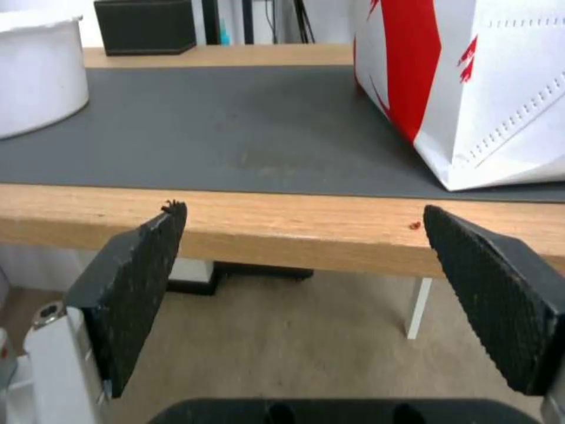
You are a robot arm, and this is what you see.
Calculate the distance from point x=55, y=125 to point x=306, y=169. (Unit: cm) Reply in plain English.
I get 36.1cm.

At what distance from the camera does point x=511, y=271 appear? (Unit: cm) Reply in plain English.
8.0cm from the camera.

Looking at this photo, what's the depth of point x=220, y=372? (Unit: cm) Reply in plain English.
The camera is 98.6cm from point x=220, y=372.

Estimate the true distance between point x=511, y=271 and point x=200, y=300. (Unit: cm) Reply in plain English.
About 124.1cm, straight-line.

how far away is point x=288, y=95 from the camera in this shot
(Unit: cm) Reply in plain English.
Close to 45.9cm.

